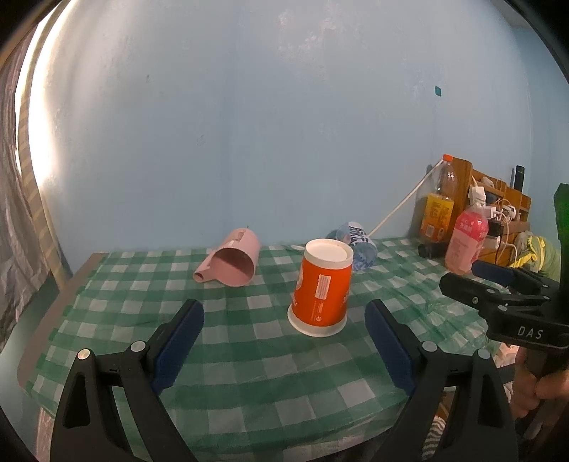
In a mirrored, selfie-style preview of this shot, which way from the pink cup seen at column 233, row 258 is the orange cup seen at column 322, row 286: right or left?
Left.
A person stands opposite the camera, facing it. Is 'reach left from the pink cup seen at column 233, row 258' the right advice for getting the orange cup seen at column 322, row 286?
Yes.
